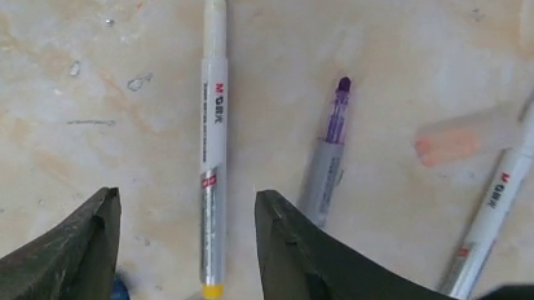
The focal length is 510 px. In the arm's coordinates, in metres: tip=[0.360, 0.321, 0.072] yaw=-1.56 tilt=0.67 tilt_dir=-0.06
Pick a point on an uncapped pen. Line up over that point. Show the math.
Uncapped pen: pixel (212, 146)
Where the gripper would land: (185, 145)
Gap right in the image ≈ 0.011 m
Gap up in the image ≈ 0.001 m
Image right, in the arm's axes = (cos(yaw), sin(yaw)) = (cos(-1.56), sin(-1.56)) = (0.011, -1.000)
Image up, in the arm's axes = (-sin(yaw), cos(yaw)) = (1.000, 0.011)
Move = gap right × image right + gap up × image up = 0.011 × (0.011, -1.000) + 0.001 × (1.000, 0.011) = (0.001, -0.011) m
Target = tip + move = (0.360, 0.321) + (0.001, -0.011) = (0.361, 0.310) m
Distance to move = √(0.001² + (-0.011)²) = 0.011 m
Lined up before moving (within 0.02 m)? 0.011 < 0.02, so yes
